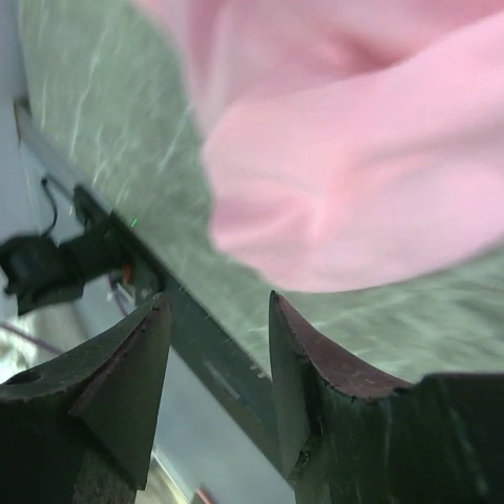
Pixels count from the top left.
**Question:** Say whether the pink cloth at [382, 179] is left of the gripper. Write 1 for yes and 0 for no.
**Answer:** 0

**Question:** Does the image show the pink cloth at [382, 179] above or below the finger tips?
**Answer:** Above.

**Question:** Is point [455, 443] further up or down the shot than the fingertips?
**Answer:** Down.

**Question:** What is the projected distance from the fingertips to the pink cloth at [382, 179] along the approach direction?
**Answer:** 8.6 centimetres.

